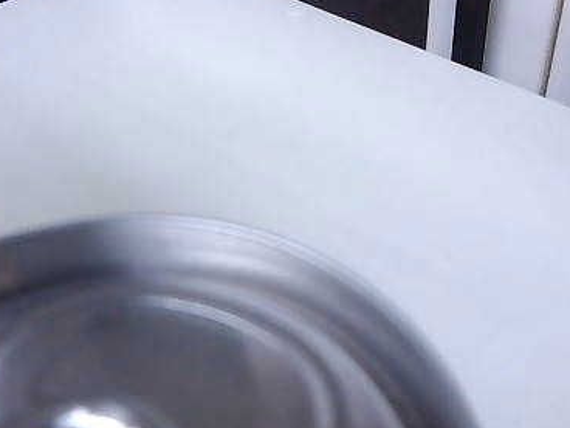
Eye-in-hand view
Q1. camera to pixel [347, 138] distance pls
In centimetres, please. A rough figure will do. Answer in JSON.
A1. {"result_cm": 28}

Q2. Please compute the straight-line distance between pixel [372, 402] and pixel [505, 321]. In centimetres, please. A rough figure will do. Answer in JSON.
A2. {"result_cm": 5}

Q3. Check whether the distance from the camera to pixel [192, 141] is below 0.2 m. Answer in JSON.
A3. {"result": false}

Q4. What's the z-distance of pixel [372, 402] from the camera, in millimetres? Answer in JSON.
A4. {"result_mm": 188}

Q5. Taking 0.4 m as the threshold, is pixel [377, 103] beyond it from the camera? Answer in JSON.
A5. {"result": false}

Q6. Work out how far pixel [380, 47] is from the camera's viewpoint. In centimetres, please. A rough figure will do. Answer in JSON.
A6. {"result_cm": 34}

